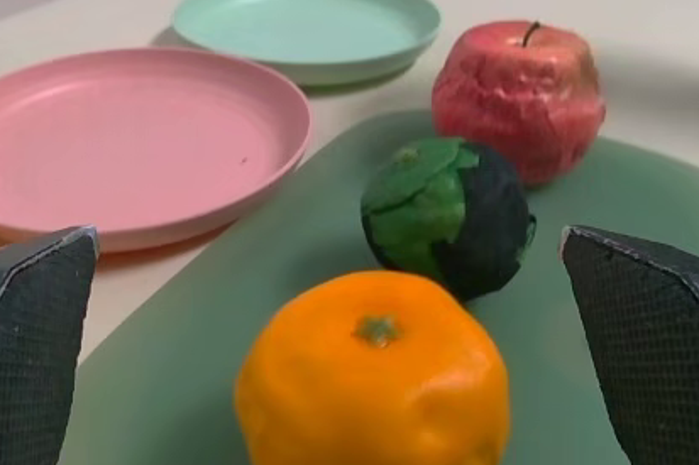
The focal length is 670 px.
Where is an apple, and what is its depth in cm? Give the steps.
Position in the image: (515, 92)
Opposite edges: (450, 50), (595, 134)
Apparent size = sqrt((595 - 450)**2 + (134 - 50)**2) = 168 px
Real size ~ 7.3 cm
Depth = focal length * real size / apparent size = 670 * 7.3 / 168 = 29.1 cm
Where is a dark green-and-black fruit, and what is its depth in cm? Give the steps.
Position in the image: (447, 218)
Opposite edges: (372, 178), (527, 246)
Apparent size = sqrt((527 - 372)**2 + (246 - 178)**2) = 169 px
Real size ~ 5.8 cm
Depth = focal length * real size / apparent size = 670 * 5.8 / 169 = 23.0 cm
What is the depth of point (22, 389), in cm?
7.4
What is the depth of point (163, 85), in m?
0.407
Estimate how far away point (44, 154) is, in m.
0.346
